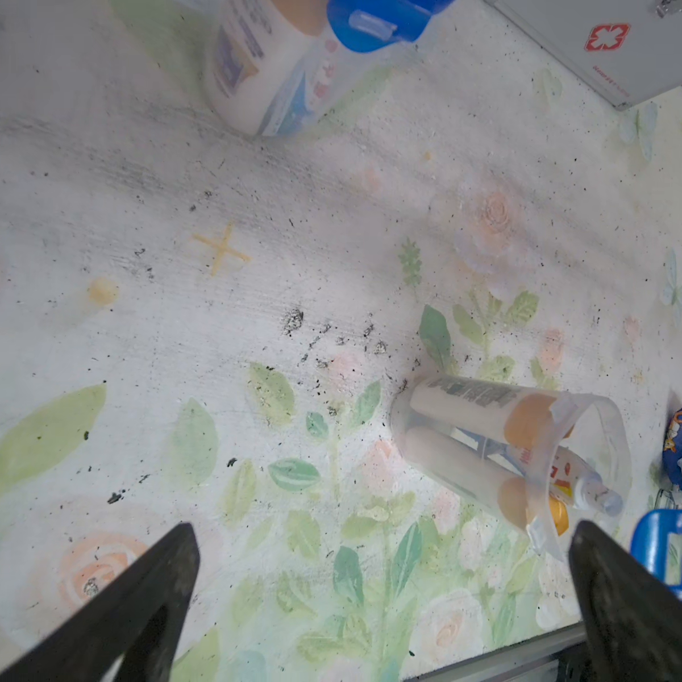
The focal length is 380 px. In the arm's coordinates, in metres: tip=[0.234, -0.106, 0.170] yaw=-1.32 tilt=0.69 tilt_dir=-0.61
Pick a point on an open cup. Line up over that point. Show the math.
Open cup: at (505, 448)
Spot straight below the gripper: (245, 409)
Error right in the picture ~ 0.120 m
Error up in the picture ~ -0.016 m
Picture right, in the arm's axes = (cos(yaw), sin(yaw)) = (cos(-1.32), sin(-1.32)) = (0.248, -0.969)
Picture up, in the arm's axes = (-sin(yaw), cos(yaw)) = (0.969, 0.248)
Move = error right * picture right + error up * picture up = 0.120 * (0.248, -0.969) + (-0.016) * (0.969, 0.248) = (0.014, -0.120) m
Target = tip + move = (0.234, -0.106) + (0.014, -0.120) = (0.248, -0.226) m
Distance to move = sqrt(0.014**2 + (-0.120)**2) = 0.121 m
Already lined up (within 0.02 m)? 0.121 >= 0.02, so no
